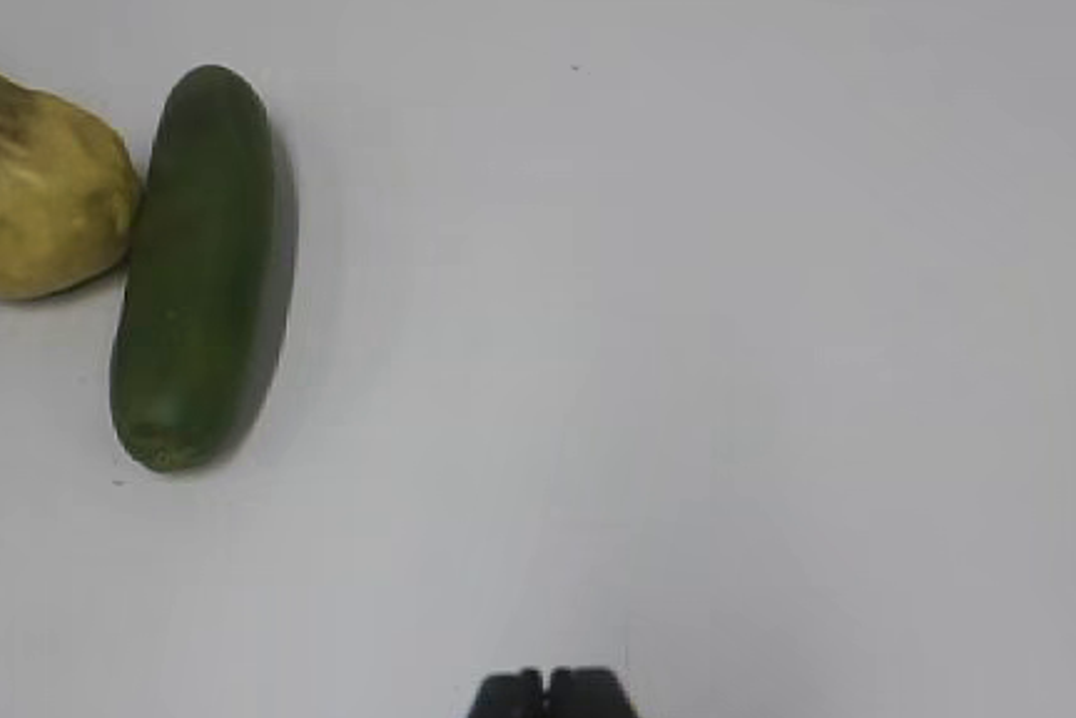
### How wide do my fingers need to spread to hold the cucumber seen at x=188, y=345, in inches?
1.8 inches.

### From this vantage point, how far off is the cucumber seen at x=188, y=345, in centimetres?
38.4 centimetres.

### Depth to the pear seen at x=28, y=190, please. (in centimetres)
40.3 centimetres.

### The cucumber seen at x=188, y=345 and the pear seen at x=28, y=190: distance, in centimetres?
8.0 centimetres.

